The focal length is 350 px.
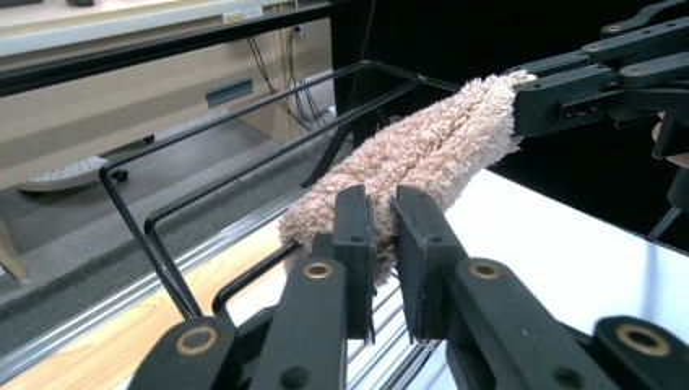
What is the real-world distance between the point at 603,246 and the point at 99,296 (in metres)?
1.338

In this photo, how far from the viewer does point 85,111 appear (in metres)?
1.105

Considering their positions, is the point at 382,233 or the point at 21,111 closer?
the point at 382,233

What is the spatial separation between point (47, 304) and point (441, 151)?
1413 millimetres

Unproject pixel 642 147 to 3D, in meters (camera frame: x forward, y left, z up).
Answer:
(1.070, -0.911, 0.148)

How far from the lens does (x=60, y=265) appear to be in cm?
122.1

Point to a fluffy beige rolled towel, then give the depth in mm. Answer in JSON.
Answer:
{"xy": [423, 153], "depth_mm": 150}

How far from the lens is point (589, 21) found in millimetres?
1016

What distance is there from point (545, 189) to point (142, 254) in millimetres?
1527

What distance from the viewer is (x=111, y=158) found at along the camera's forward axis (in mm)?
1726

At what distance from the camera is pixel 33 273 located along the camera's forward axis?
1.193 m

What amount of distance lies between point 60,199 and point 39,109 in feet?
2.060

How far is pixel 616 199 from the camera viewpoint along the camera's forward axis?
1.190 meters

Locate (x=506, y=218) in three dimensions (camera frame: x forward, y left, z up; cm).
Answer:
(51.8, -23.7, -3.4)

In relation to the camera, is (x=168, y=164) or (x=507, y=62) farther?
(x=168, y=164)

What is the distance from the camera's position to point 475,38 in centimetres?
128.3

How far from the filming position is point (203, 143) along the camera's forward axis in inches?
72.00

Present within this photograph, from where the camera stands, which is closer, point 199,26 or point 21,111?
point 21,111
